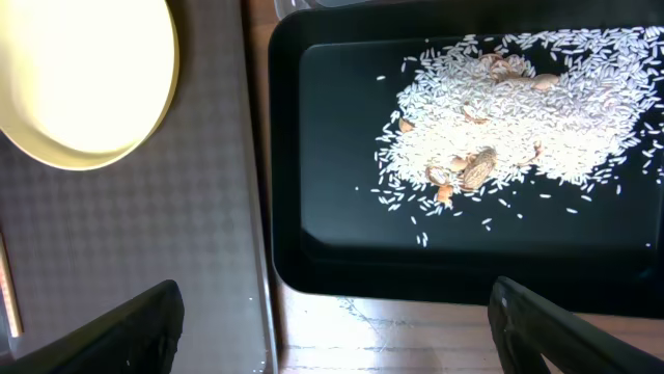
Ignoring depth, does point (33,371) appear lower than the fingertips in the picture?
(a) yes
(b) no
(a) yes
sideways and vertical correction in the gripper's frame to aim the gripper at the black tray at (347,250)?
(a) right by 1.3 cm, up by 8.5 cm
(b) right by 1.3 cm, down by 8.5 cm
(b) right by 1.3 cm, down by 8.5 cm
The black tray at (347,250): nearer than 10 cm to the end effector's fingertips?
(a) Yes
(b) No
(b) No
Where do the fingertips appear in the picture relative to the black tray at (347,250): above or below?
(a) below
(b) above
(a) below
